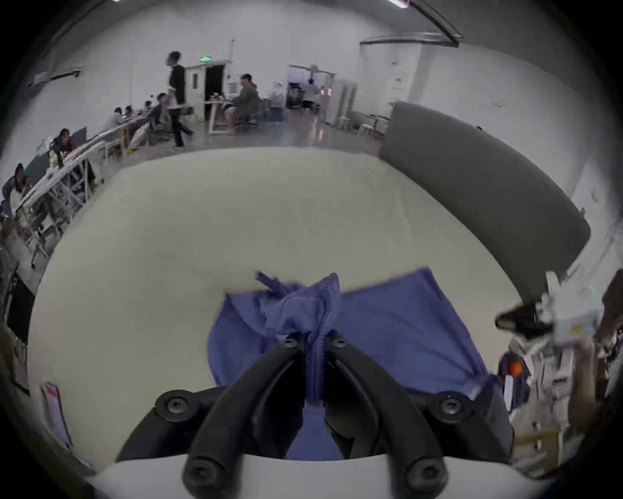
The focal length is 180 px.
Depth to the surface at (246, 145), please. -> Roughly 271.9 centimeters
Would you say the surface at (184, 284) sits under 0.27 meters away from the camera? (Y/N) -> N
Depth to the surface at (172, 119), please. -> Roughly 261.2 centimeters
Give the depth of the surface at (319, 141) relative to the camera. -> Roughly 359.0 centimeters
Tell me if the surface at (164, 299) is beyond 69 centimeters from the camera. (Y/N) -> N
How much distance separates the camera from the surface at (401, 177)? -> Roughly 105.1 centimeters
